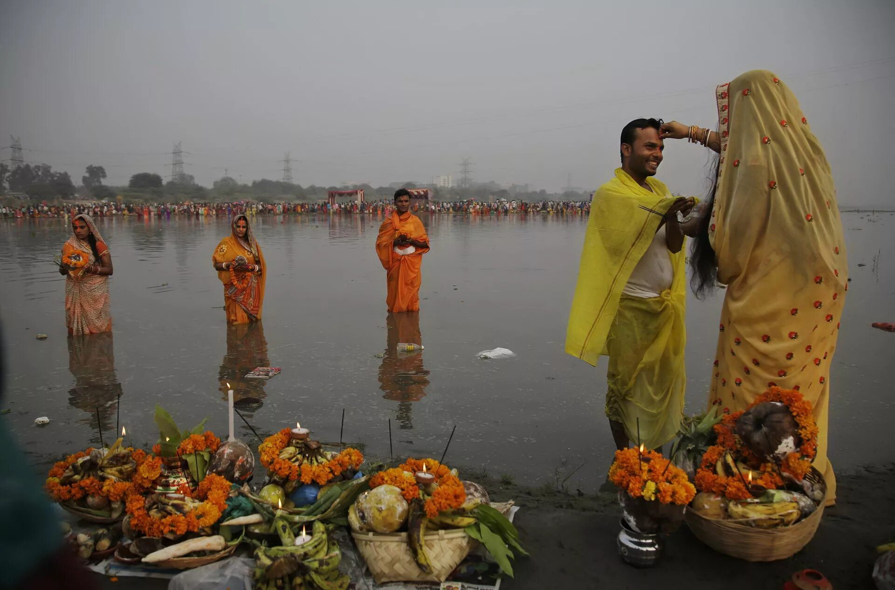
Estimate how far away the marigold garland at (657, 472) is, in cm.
271.3
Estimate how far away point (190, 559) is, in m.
2.67
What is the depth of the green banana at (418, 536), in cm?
264.3
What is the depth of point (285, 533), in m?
2.73
